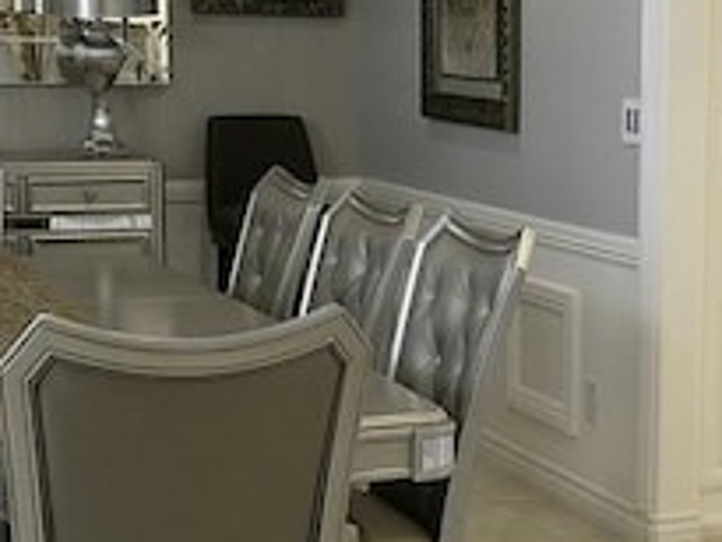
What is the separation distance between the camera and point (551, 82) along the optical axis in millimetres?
5184

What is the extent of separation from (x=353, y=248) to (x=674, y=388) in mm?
1213

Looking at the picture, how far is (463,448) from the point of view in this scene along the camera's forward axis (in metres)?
3.20

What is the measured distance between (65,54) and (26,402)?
4.22 m

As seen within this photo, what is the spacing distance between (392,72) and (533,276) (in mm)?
1346

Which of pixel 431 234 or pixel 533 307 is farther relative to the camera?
pixel 533 307

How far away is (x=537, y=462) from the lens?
5413 millimetres

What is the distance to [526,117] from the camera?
5338 millimetres

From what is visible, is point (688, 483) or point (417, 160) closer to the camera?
point (688, 483)

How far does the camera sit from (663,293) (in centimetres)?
466

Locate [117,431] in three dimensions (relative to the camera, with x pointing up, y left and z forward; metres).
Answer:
(-0.20, 0.31, 2.29)

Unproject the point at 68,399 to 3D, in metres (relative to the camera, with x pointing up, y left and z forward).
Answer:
(-0.16, 0.37, 2.26)

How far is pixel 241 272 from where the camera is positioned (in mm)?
4547

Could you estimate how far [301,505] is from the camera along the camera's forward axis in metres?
2.45

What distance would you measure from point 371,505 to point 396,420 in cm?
61

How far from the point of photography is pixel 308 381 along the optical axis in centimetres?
237

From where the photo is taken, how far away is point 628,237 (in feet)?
15.8

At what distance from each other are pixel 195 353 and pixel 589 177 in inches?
114

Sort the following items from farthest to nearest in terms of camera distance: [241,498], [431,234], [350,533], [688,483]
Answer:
[688,483] → [431,234] → [350,533] → [241,498]

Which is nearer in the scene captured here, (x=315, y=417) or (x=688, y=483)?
(x=315, y=417)

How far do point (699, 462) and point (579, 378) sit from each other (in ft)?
1.54

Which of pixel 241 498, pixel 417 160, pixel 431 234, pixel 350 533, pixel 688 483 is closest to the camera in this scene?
pixel 241 498

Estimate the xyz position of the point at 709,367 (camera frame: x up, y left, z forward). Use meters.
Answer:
(-0.26, -0.95, 4.79)
